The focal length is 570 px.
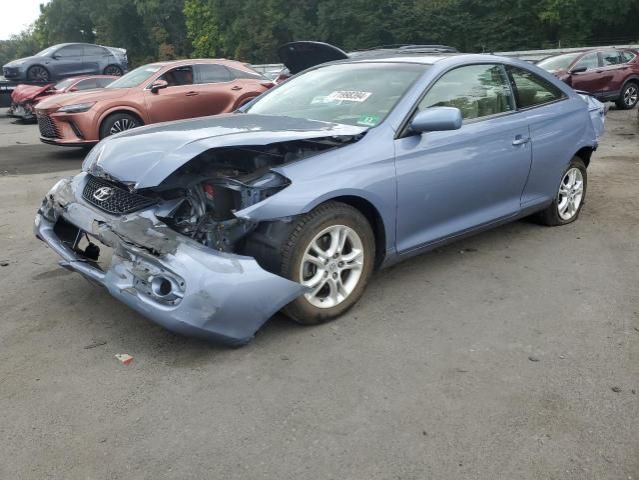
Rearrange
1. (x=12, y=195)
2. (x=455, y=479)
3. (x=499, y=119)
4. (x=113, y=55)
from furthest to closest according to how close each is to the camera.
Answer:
(x=113, y=55) > (x=12, y=195) > (x=499, y=119) > (x=455, y=479)

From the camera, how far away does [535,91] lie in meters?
4.80

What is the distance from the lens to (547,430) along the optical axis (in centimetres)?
250

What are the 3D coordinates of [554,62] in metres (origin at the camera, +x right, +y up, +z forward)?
(6.01, 4.53, 14.59)

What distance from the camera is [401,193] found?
3639 millimetres

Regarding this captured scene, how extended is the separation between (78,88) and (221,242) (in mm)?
11745

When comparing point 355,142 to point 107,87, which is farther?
point 107,87

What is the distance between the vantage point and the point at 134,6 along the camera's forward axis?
68625mm

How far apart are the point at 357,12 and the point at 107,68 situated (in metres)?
34.1

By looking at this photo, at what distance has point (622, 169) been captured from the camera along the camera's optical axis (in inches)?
307

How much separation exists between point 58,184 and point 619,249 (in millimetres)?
4450

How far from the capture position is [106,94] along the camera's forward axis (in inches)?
371

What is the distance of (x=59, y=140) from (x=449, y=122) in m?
7.74

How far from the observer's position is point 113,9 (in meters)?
67.6

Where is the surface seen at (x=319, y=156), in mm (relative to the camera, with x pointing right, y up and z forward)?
(3, 495, 3387)

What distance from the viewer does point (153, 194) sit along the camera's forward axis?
3490 millimetres

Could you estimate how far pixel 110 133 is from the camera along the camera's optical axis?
30.8ft

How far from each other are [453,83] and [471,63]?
318 mm

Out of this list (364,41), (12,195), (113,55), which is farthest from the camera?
(364,41)

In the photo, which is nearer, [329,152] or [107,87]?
[329,152]

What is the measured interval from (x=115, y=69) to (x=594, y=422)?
63.3ft

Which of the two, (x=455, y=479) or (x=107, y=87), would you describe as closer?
(x=455, y=479)

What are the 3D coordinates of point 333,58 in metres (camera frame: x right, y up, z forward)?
(0.15, 1.87, 5.89)
